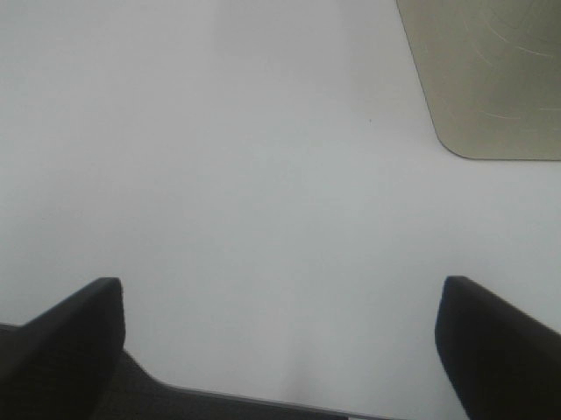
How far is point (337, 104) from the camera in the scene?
1.469ft

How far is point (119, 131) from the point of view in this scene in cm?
41.5

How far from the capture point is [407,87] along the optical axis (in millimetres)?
465

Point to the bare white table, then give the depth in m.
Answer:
(263, 157), 0.407 m

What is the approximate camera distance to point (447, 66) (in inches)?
15.55

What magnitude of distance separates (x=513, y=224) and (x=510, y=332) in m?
0.326

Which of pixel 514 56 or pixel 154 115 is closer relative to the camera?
pixel 514 56

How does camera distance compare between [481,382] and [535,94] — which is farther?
[535,94]

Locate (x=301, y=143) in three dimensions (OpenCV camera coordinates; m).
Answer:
(0.020, -0.049, 0.417)

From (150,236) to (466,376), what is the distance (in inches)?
11.48

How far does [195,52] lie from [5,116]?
0.197 meters

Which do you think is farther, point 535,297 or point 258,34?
point 258,34

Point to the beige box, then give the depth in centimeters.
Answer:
[492,71], 33.8 centimeters

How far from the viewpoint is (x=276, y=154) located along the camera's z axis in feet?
1.344

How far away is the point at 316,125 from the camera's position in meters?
0.431

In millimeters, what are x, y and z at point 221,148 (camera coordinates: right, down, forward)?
(-56, -44, 411)

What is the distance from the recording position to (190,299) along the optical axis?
1.082 ft

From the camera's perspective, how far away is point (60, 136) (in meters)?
0.409

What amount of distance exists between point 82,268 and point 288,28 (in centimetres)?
34.4
